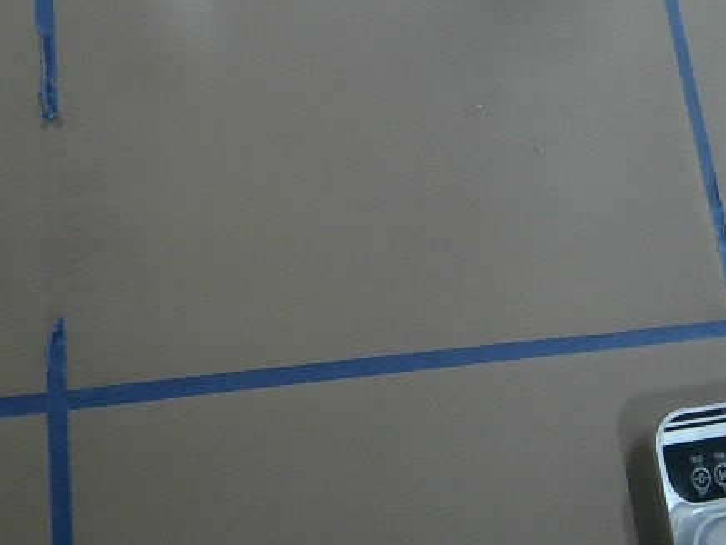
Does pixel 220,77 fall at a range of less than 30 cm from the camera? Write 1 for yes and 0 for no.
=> 0
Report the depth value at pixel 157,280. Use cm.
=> Roughly 41.3 cm.
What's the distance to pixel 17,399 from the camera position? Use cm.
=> Looks like 39.0 cm.
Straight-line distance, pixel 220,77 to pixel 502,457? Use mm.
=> Roughly 267 mm.
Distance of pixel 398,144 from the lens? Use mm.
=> The depth is 455 mm.
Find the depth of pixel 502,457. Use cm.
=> Close to 43.7 cm.
